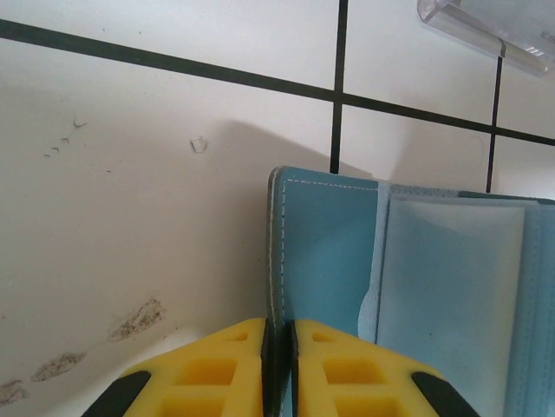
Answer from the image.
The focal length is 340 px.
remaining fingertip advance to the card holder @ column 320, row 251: 16 mm
